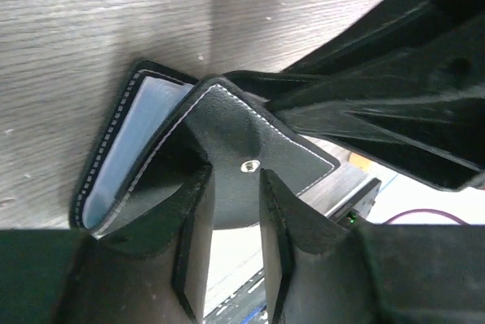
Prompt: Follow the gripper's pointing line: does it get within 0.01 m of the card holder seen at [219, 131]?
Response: no

